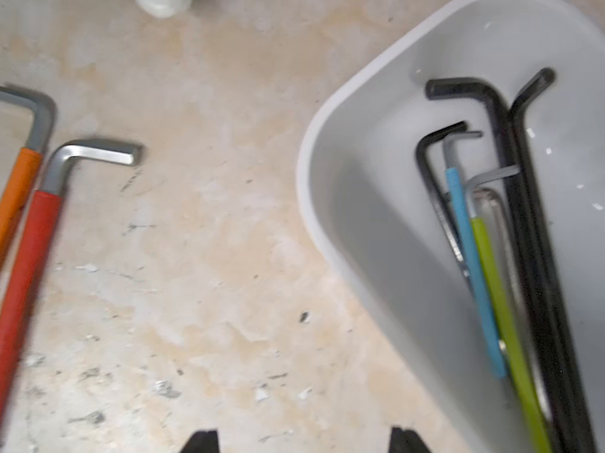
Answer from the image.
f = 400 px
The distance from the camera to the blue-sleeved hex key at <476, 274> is 219 mm.
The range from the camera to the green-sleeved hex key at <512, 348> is 213 mm.
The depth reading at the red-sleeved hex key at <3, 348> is 206 mm.
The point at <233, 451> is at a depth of 211 mm.
